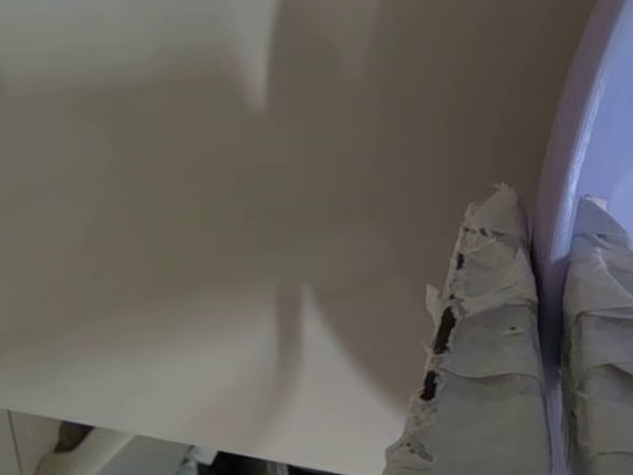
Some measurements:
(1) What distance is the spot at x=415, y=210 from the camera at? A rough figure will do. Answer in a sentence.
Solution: Its depth is about 150 mm.
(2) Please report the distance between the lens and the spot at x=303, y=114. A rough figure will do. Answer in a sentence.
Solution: I'd say 140 mm.
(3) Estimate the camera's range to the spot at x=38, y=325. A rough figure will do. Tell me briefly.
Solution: Maybe 146 mm.
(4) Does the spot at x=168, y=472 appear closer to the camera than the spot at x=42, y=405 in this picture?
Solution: No.
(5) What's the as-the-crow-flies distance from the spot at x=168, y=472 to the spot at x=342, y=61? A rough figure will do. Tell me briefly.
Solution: Close to 856 mm.
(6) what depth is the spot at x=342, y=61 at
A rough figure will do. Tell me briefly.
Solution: Approximately 138 mm.
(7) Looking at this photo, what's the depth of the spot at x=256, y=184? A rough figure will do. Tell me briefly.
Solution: 143 mm from the camera.
